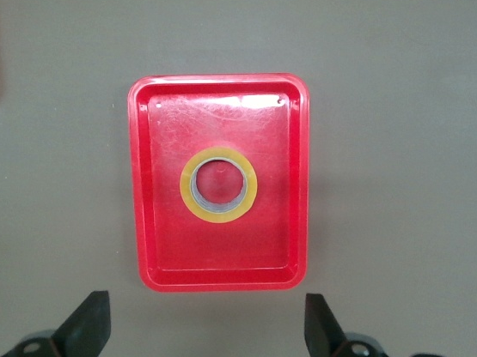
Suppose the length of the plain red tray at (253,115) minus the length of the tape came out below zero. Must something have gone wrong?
yes

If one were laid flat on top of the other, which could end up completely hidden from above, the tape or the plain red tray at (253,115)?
the tape

